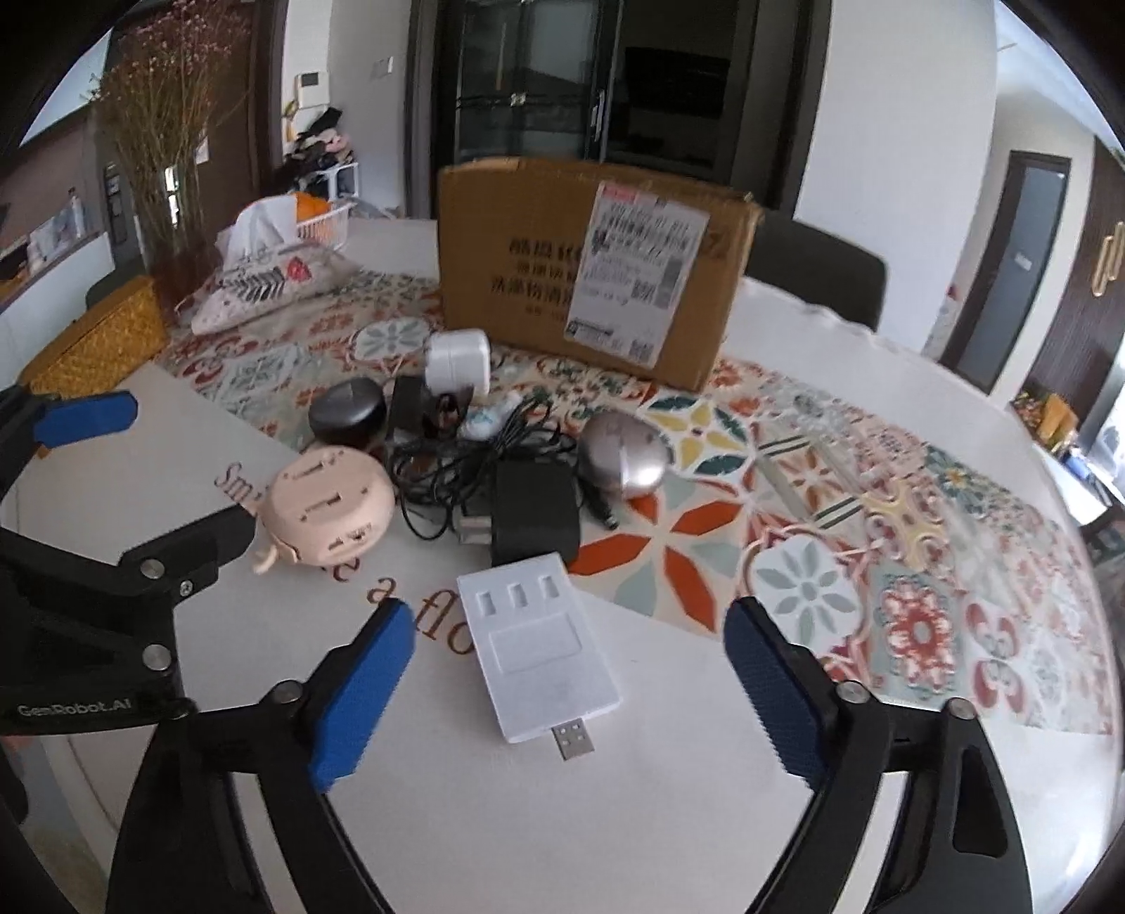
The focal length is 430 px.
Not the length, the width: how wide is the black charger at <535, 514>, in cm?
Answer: roughly 4.1 cm
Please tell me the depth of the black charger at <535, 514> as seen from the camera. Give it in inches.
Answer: roughly 7.8 in
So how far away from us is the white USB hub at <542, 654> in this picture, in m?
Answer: roughly 0.162 m
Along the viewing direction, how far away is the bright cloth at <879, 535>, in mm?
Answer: roughly 241 mm
